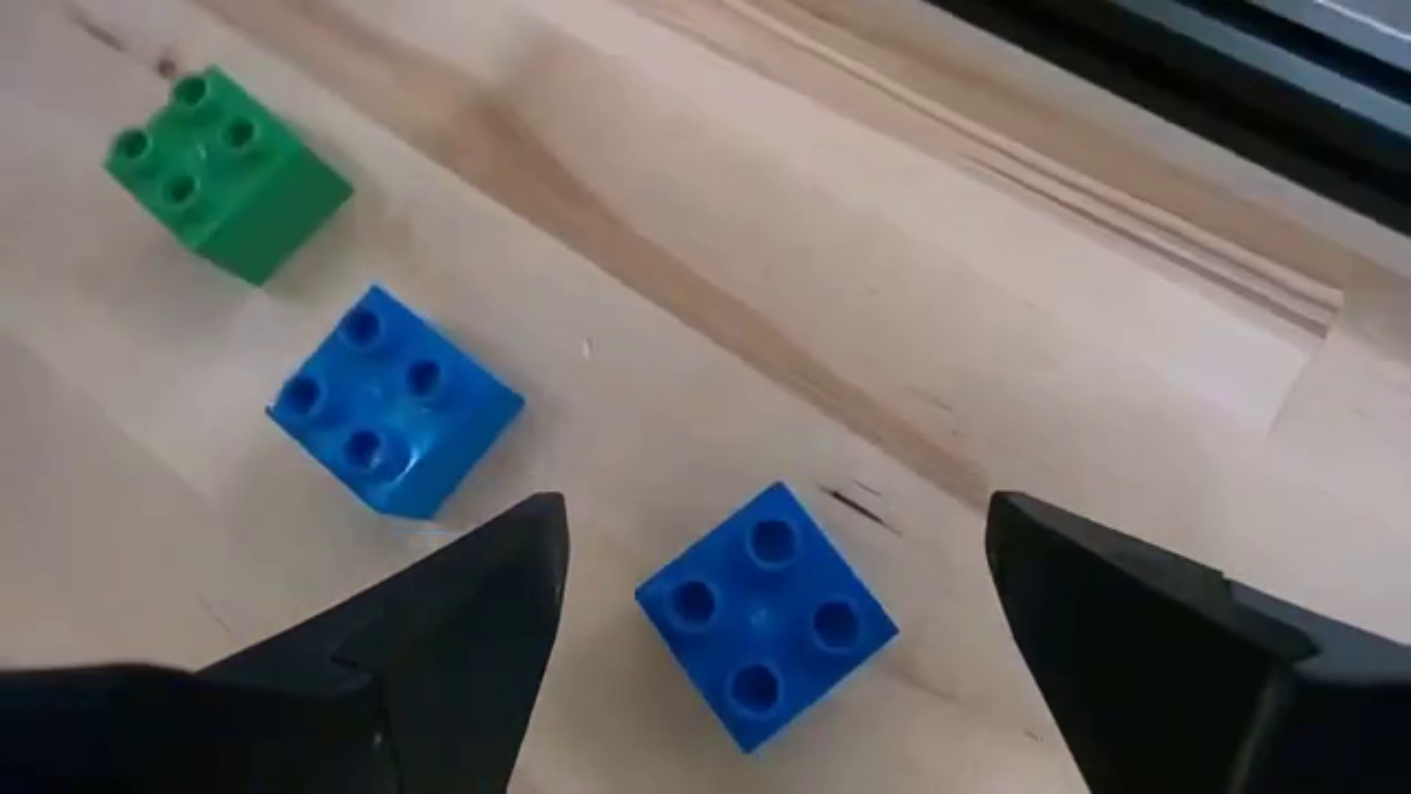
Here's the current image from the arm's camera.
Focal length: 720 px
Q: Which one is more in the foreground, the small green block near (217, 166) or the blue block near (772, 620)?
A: blue block
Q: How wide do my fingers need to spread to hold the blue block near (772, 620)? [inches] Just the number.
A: 1.2
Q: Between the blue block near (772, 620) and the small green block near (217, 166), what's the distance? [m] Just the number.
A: 0.148
